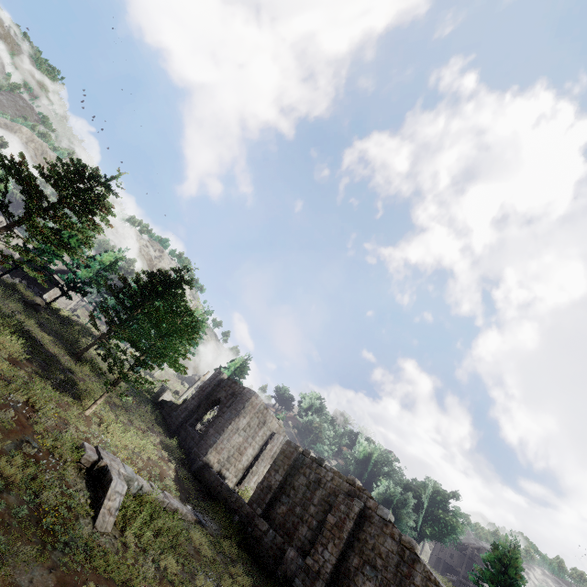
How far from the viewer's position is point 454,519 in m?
45.5

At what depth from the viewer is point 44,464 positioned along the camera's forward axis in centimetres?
952

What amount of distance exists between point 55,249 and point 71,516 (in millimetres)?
13915

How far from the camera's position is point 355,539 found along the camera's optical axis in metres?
14.2

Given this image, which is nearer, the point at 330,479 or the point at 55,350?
the point at 330,479

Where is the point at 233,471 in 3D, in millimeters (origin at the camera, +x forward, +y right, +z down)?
(23391, -4788, 14217)

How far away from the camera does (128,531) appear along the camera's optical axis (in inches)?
397

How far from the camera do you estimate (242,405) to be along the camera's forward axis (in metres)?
23.1

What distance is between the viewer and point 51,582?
6816 millimetres

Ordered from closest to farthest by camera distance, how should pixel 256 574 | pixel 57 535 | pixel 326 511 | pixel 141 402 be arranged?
pixel 57 535, pixel 256 574, pixel 326 511, pixel 141 402

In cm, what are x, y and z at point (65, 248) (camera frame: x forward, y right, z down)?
(1836, -1426, -284)

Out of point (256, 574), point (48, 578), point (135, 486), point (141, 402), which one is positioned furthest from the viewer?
point (141, 402)

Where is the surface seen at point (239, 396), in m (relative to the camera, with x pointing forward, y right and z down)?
(23.94, -4.38, 8.42)

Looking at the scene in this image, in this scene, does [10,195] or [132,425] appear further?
[10,195]

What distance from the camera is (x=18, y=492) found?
7926mm

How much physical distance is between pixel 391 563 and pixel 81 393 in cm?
1763

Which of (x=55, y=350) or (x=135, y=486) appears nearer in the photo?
(x=135, y=486)

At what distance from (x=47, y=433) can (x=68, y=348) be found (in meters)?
14.5

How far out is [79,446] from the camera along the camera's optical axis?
12023 millimetres

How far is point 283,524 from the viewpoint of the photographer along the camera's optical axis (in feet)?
53.2

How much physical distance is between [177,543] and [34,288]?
37.4 m

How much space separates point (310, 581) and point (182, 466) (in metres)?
10.3

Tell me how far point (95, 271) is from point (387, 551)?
136 feet
